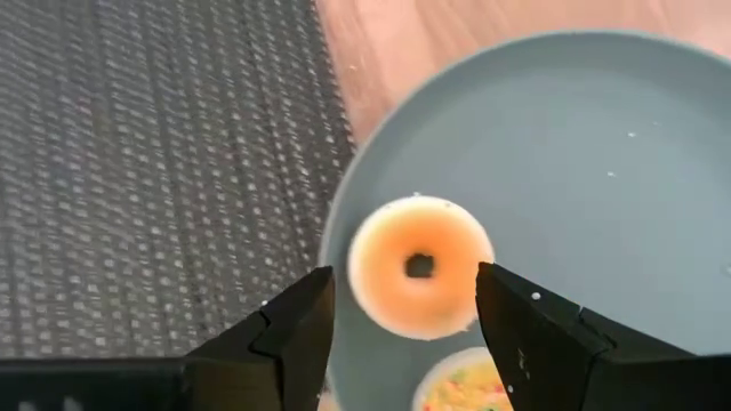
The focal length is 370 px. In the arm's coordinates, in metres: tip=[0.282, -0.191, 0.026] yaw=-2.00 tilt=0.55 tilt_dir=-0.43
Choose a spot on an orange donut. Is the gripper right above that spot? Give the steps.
Orange donut: pixel (419, 247)
Spot straight below the gripper: (398, 275)
Error right in the image ≈ 0.007 m
Error up in the image ≈ 0.009 m
Image right, in the arm's axes = (cos(yaw), sin(yaw)) = (cos(-2.00), sin(-2.00)) = (-0.416, -0.909)
Image up, in the arm's axes = (-sin(yaw), cos(yaw)) = (0.909, -0.416)
Move = error right × image right + error up × image up = 0.007 × (-0.416, -0.909) + 0.009 × (0.909, -0.416) = (0.005, -0.010) m
New position = tip + move = (0.282, -0.191) + (0.005, -0.010) = (0.287, -0.201) m
Length of the move = √(0.005² + (-0.010)²) = 0.011 m
Lined up (within 0.02 m)? 0.011 < 0.02, so yes
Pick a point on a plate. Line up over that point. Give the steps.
Plate: pixel (564, 133)
Spot straight below the gripper: (398, 275)
Error right in the image ≈ 0.070 m
Error up in the image ≈ 0.058 m
Image right, in the arm's axes = (cos(yaw), sin(yaw)) = (cos(-2.00), sin(-2.00)) = (-0.416, -0.909)
Image up, in the arm's axes = (-sin(yaw), cos(yaw)) = (0.909, -0.416)
Move = error right × image right + error up × image up = 0.070 × (-0.416, -0.909) + 0.058 × (0.909, -0.416) = (0.024, -0.088) m
New position = tip + move = (0.282, -0.191) + (0.024, -0.088) = (0.306, -0.279) m
Length of the move = √(0.024² + (-0.088)²) = 0.091 m
Lined up before moving (within 0.02 m)? 0.091 ≥ 0.02, so no
